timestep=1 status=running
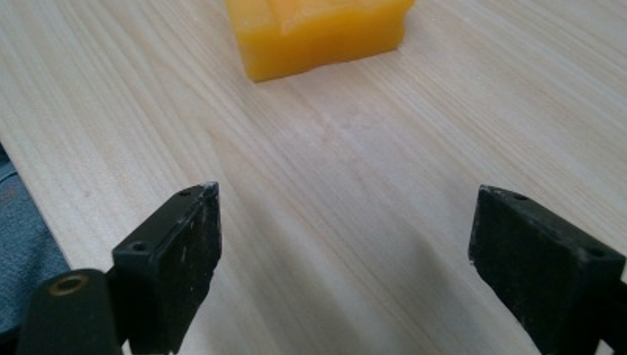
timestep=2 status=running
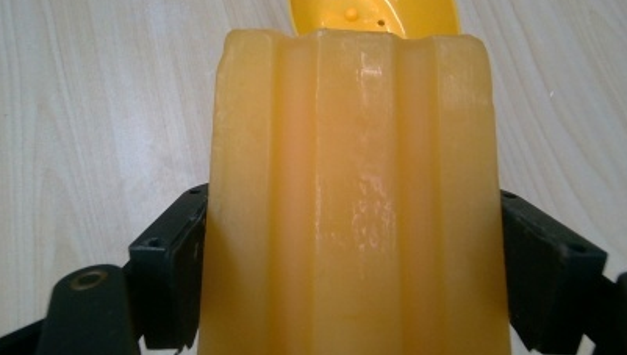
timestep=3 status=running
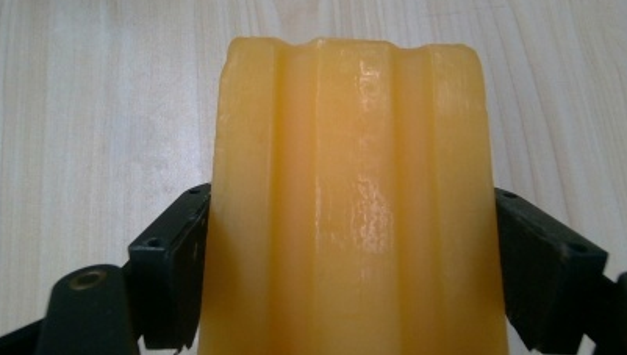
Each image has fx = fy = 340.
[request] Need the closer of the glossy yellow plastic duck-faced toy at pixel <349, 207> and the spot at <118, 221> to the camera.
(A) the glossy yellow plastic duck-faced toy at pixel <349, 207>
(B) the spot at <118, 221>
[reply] (A)
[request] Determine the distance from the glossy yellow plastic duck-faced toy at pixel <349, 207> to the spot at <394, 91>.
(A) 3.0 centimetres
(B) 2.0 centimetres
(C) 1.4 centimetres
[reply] (A)
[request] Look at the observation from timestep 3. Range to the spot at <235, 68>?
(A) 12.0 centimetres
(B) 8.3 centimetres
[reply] (B)
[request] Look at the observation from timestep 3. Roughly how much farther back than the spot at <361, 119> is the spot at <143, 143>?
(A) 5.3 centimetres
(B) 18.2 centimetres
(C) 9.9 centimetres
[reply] (C)
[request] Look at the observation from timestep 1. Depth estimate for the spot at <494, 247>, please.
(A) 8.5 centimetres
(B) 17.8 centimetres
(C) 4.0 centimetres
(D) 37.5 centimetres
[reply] (A)
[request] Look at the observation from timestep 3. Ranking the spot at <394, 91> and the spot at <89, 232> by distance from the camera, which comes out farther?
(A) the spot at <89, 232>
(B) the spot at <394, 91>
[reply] (A)
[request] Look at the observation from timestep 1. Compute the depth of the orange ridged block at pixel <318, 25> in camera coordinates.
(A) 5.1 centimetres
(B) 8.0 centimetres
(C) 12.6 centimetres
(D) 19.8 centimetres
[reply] (C)
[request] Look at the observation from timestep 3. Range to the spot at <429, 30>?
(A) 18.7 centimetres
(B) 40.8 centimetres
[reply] (A)
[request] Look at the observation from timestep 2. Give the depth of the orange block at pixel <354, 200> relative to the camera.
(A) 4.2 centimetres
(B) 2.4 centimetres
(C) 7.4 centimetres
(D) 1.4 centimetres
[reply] (C)
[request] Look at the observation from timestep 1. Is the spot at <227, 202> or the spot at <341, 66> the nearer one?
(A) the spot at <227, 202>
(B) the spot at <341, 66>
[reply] (A)
